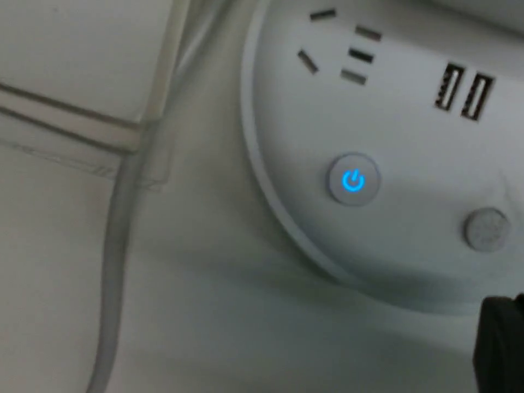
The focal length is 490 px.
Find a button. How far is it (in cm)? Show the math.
Location: (353, 175)
Endpoints: (327, 179), (380, 179)
Span in pixels = 380 - 327 = 53 px
True span ≈ 1.5 cm
Depth = focal length · true span / span in pixels = 490 · 1.5 / 53 = 13.9 cm
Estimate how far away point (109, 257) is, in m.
0.182
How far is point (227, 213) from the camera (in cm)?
17.7
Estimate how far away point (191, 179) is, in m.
0.177
